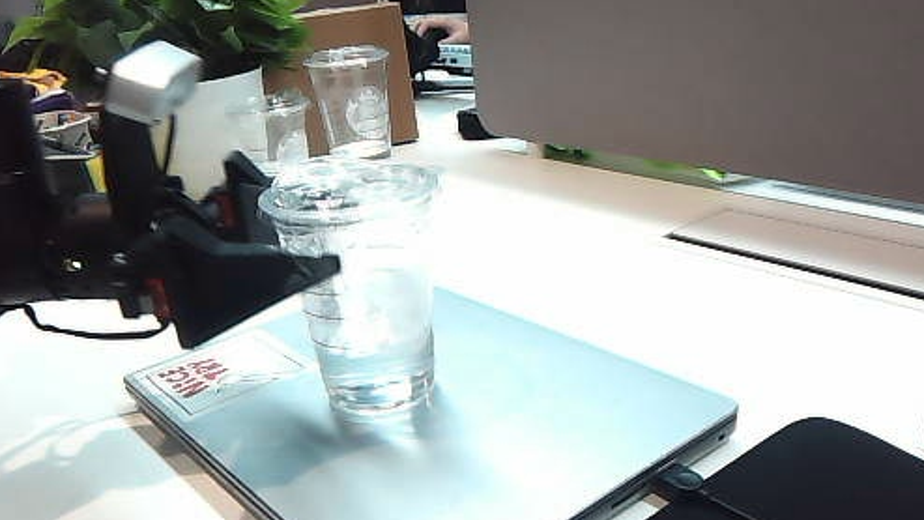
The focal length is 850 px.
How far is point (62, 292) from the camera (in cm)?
43.5
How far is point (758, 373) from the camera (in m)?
0.512
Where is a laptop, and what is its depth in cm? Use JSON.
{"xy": [419, 513], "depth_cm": 39.1}
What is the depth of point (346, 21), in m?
1.033
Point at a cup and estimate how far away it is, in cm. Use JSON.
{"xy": [361, 214], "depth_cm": 41.0}
